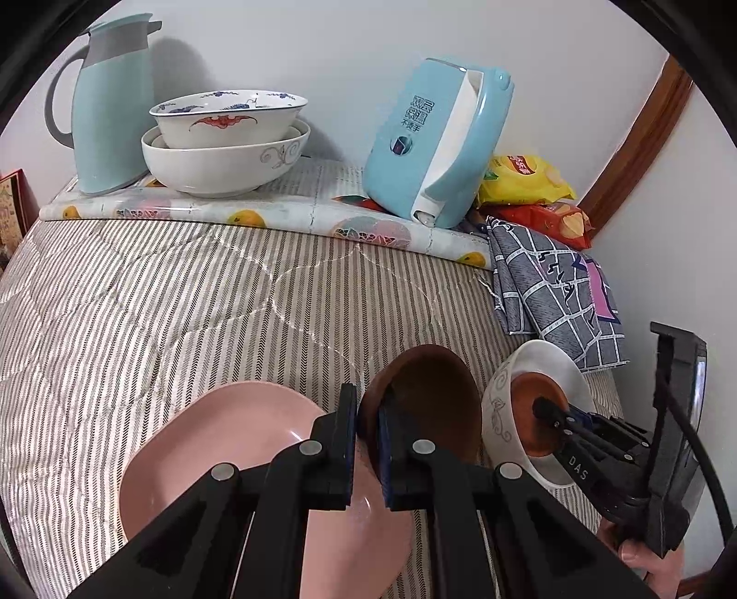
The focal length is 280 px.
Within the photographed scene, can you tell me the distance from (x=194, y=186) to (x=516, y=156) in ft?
1.46

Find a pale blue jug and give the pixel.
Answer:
(115, 102)

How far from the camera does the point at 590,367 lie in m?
0.29

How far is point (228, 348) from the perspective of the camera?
18.6cm

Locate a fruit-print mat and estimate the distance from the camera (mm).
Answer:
(277, 212), 243 mm

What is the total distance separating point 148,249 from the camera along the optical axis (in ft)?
0.67

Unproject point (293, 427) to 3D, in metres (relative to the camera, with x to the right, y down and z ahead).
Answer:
(-0.040, 0.061, 0.150)

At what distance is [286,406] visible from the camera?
0.479 ft

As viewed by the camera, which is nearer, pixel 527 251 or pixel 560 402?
pixel 560 402

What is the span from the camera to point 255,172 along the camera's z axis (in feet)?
0.72

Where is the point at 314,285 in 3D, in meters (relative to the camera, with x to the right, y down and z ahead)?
(-0.042, -0.029, 0.238)

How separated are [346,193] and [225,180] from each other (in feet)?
0.52

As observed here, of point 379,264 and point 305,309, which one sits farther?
point 379,264

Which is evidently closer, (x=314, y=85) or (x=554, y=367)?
(x=554, y=367)

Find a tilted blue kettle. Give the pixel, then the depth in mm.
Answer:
(438, 138), 233 mm

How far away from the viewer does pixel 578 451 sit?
0.12m

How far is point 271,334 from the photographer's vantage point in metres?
0.20

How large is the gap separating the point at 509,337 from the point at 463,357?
76 mm

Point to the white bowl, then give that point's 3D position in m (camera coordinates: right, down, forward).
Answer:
[502,406], at (0.090, 0.056, 0.162)

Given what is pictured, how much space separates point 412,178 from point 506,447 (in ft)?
0.86

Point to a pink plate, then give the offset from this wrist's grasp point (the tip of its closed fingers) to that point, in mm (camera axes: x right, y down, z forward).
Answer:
(221, 438), offset (-83, 34, 9)

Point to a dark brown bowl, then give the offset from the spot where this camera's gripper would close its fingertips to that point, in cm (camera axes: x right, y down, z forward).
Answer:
[429, 401], offset (3.1, 0.4, -0.3)

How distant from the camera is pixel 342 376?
0.660ft
